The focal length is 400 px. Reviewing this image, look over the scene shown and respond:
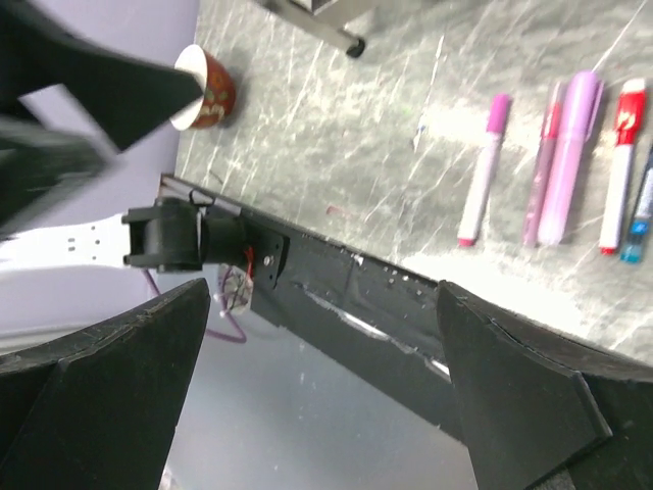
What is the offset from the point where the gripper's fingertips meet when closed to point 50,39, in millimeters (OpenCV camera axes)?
(-145, -126, 61)

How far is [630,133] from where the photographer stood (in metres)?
0.253

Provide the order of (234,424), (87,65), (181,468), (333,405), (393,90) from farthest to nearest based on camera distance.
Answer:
(181,468)
(234,424)
(333,405)
(393,90)
(87,65)

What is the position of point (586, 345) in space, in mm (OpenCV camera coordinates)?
(175, 71, 276)

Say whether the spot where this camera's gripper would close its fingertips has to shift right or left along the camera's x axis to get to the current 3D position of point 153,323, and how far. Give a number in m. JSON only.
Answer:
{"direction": "left", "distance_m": 0.043}

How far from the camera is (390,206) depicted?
0.394 meters

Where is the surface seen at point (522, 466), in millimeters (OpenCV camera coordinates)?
(39, 46, 81)

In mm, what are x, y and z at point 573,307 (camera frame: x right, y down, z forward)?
(170, 46, 281)

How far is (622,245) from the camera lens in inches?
10.25

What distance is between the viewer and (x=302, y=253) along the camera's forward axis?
1.573 ft

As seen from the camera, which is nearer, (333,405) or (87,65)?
(87,65)

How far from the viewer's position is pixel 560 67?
290mm

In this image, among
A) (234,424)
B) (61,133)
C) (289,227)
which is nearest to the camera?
(61,133)

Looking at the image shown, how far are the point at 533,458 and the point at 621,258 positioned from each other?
0.236 meters

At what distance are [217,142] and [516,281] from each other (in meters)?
0.490

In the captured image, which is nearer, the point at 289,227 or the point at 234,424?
the point at 289,227

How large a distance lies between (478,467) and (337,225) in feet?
1.144

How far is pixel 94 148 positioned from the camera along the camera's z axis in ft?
0.460

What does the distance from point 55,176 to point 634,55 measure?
0.334m

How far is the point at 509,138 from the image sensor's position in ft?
1.033

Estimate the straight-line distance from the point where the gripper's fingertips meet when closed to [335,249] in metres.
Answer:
0.294

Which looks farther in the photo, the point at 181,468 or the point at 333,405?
the point at 181,468

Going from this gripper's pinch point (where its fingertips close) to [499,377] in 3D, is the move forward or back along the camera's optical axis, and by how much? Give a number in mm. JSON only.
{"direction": "back", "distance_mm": 57}

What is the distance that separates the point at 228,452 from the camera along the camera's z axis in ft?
1.930

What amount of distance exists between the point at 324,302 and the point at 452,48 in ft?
0.922

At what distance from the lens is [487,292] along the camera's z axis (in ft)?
1.067

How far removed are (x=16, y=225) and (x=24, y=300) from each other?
62.5 cm
